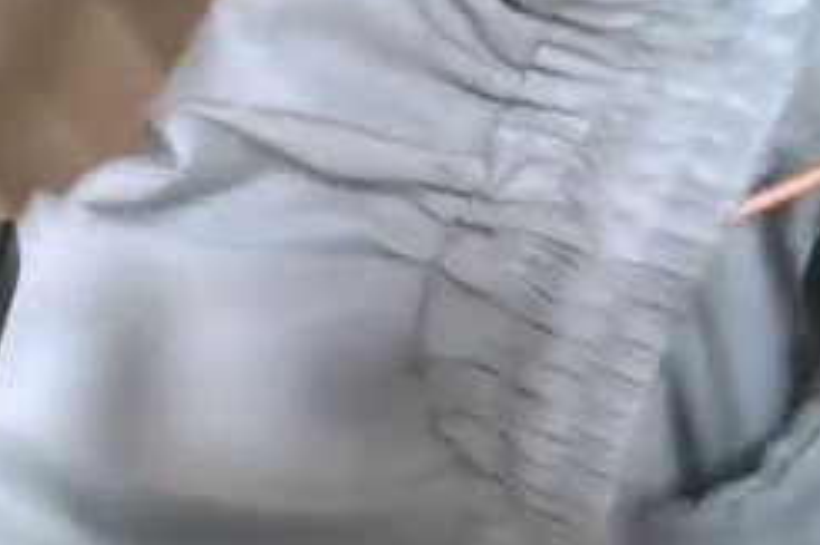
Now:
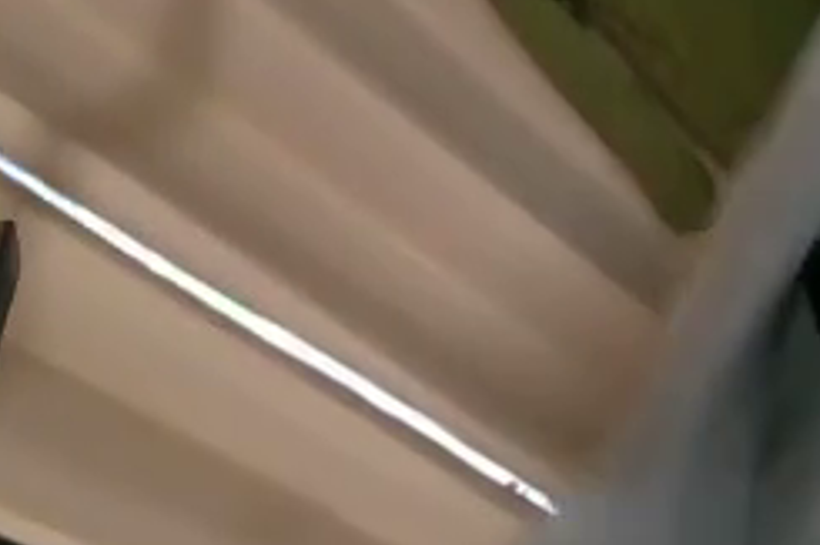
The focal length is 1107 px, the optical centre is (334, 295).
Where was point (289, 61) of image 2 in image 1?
[135, 83]
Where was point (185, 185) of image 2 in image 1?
[9, 174]
